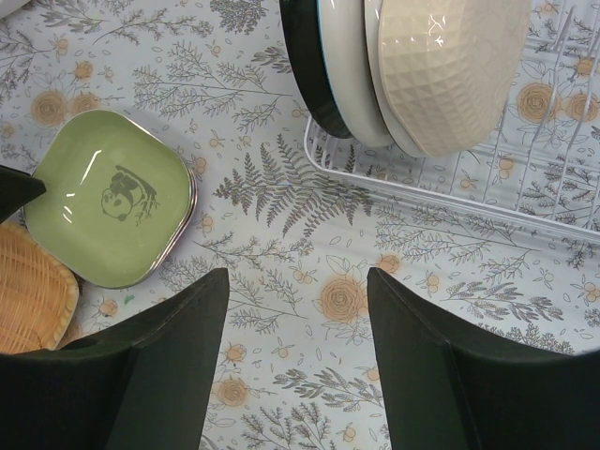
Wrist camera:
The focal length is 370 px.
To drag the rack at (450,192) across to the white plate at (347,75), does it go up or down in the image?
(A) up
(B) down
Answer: (A) up
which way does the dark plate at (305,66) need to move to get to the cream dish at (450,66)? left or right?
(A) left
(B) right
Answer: (B) right
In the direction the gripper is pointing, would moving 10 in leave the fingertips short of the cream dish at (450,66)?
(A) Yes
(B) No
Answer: (B) No
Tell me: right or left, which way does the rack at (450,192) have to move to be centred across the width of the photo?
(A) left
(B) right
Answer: (A) left
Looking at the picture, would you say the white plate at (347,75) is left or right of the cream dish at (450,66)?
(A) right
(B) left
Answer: (B) left
